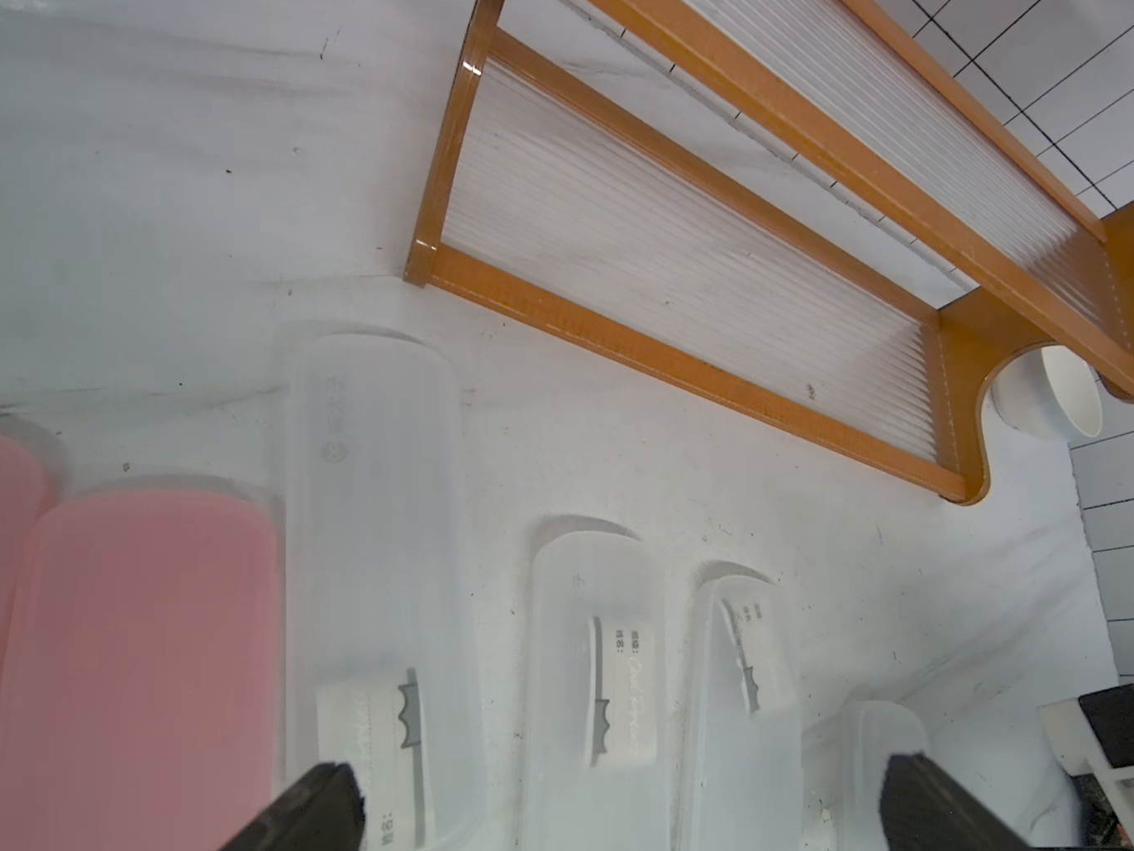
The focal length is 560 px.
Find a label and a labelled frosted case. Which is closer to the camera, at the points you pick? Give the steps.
Label: pixel (624, 700), depth ≈ 29.9 cm
Labelled frosted case: pixel (382, 668), depth ≈ 24.3 cm
Depths: 24.3 < 29.9
Closer to the camera: labelled frosted case
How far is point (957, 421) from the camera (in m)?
0.521
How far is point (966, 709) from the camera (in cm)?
45.5
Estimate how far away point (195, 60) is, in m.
0.272
